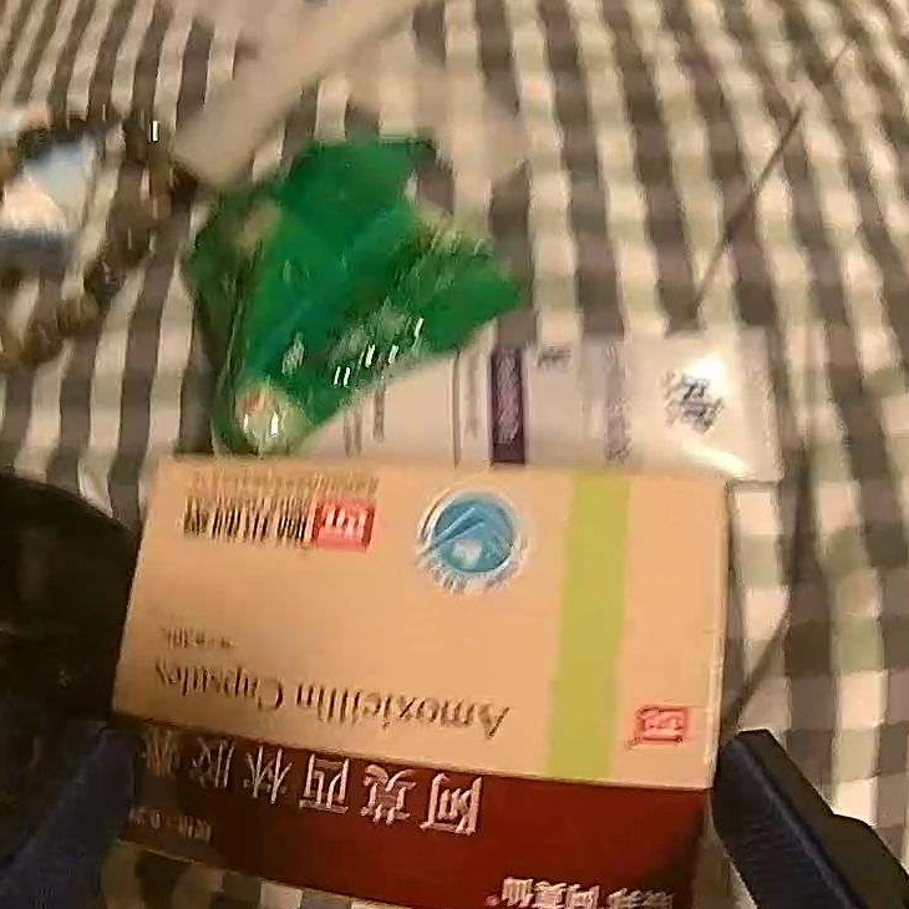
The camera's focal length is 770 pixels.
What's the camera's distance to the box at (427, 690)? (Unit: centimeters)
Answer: 11.5cm
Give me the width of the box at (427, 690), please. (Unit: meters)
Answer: 0.071m
